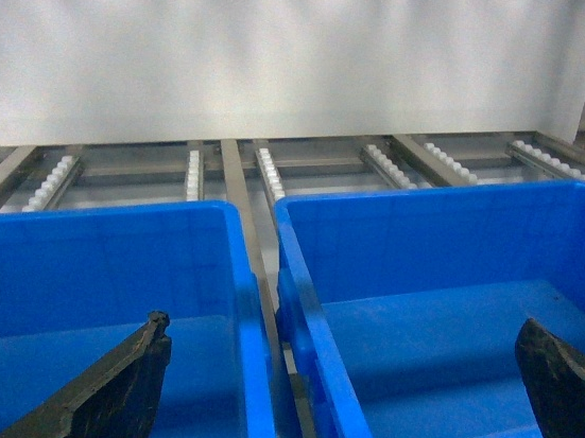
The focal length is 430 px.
**Question:** How far away does the spot at (76, 274) sit from the point where this was shot?
**Answer:** 46.0 centimeters

**Question:** Could you estimate how far the spot at (82, 188) is from the camera?
**Answer:** 100.5 centimeters

**Question:** Check which of the spot at (42, 195) and the spot at (515, 14) is farther from the camera.
**Answer:** The spot at (515, 14)

**Question:** how far away is the spot at (375, 211) from the camera in this shot
**Answer:** 49.3 centimeters

**Question:** How far into the scene is the spot at (349, 434), counting from the camera?
**Answer:** 22.7 centimeters

